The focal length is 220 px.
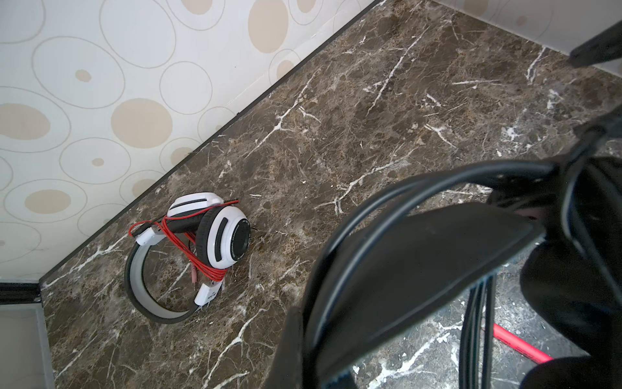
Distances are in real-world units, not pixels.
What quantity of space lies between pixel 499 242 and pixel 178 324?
47.6 centimetres

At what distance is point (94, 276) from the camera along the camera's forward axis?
0.454 meters

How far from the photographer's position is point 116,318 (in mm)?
413

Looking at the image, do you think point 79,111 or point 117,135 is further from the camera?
point 117,135

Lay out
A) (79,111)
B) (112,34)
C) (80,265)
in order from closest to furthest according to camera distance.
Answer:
(112,34)
(79,111)
(80,265)

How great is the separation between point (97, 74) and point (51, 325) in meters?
0.465

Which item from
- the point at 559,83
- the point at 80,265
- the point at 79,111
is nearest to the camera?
the point at 79,111

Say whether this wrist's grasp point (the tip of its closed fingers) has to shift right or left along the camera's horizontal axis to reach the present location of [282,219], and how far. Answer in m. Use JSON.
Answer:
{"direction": "left", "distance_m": 0.049}

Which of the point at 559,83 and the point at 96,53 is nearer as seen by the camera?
the point at 96,53

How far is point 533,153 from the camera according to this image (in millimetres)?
372

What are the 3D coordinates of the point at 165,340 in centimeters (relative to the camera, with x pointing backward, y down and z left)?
(-38.1, 23.9, 25.1)

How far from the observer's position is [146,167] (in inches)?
19.84

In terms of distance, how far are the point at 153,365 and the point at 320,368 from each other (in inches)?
18.41

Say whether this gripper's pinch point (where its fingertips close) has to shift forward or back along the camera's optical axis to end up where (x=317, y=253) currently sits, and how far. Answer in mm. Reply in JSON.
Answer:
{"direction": "forward", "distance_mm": 288}

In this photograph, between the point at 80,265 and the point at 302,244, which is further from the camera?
the point at 80,265

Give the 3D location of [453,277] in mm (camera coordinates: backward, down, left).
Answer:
(-66, 24, -44)

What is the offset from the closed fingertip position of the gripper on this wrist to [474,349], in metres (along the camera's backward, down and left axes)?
(-0.031, 0.033, -0.097)

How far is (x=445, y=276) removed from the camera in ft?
0.220

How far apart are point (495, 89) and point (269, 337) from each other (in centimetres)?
59.7

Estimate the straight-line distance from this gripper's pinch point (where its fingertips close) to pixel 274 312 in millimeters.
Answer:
304

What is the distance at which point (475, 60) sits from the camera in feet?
1.508

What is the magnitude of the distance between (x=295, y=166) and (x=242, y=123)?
0.183 meters

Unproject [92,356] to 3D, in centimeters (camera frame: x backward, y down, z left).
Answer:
(-39.5, 27.6, 39.3)

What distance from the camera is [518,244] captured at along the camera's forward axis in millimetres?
69

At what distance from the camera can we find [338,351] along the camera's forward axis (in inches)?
2.43

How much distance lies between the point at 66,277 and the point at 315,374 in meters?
0.671

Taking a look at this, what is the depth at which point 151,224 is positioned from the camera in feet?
1.259
